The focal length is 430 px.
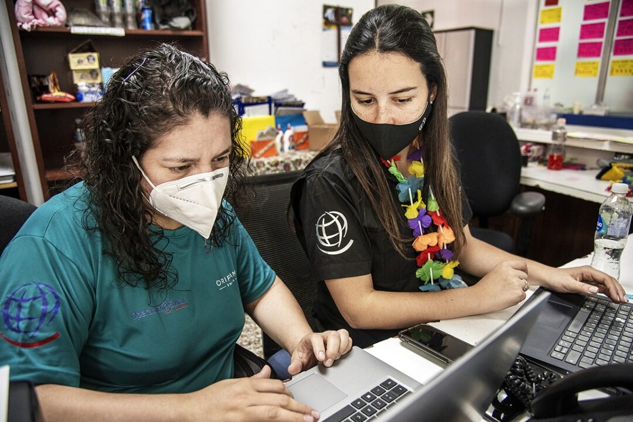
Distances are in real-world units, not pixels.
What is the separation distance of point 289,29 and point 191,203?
8.60 feet

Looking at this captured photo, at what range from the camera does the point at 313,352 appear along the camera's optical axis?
2.73ft

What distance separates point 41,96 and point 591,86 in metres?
3.29

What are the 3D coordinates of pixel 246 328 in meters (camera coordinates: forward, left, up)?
(2.26, 0.37, -0.61)

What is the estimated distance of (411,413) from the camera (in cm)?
38

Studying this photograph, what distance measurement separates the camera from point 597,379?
463 millimetres

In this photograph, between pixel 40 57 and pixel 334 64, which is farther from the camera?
pixel 334 64

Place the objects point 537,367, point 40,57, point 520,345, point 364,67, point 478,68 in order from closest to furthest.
point 520,345 < point 537,367 < point 364,67 < point 40,57 < point 478,68

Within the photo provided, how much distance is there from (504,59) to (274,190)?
275cm

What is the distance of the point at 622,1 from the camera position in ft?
8.43

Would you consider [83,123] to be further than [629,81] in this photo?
No

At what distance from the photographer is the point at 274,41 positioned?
122 inches

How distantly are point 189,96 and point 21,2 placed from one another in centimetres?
194

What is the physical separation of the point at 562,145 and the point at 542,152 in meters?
0.20

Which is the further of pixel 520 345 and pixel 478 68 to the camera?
pixel 478 68

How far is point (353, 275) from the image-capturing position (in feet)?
3.35

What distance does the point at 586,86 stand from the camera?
282cm

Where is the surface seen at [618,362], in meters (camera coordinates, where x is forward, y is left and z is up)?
(0.78, -0.54, -0.27)

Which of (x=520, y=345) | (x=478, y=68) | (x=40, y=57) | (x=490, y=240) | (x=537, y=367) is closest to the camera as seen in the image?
(x=520, y=345)

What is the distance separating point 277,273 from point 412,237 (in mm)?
418

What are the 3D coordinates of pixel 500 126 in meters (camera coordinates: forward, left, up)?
(2.14, -0.91, 0.42)

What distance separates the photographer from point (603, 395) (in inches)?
23.4

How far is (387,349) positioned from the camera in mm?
853
